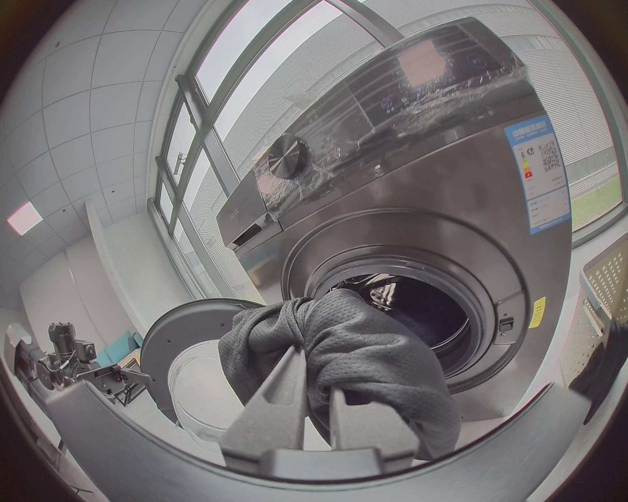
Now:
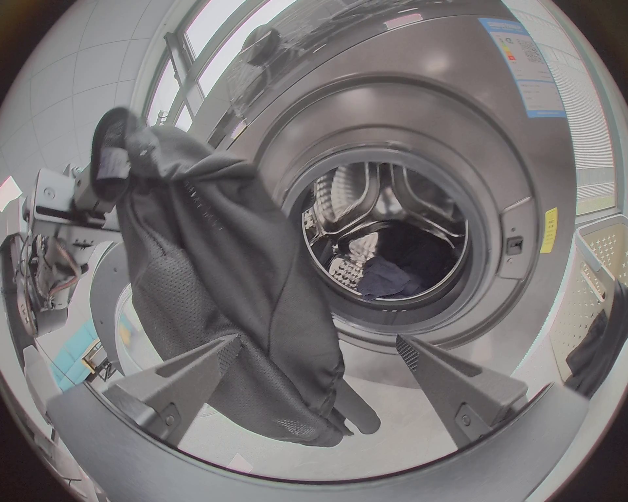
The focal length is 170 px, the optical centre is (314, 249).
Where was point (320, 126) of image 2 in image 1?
[345, 244]
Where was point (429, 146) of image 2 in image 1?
[434, 268]
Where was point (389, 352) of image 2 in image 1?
hidden
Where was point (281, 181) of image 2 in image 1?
[311, 276]
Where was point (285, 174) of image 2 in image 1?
[315, 272]
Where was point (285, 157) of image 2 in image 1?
[315, 260]
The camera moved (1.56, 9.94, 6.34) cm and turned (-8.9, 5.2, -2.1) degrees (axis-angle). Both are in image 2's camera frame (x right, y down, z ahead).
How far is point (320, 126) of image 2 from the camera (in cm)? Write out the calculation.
Same point in image 1: (345, 244)
Lens distortion: too large to triangulate
Depth by eye ≈ 16.8 cm
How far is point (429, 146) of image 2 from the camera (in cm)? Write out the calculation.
Same point in image 1: (434, 268)
Lens distortion: too large to triangulate
Depth by eye ≈ 13.1 cm
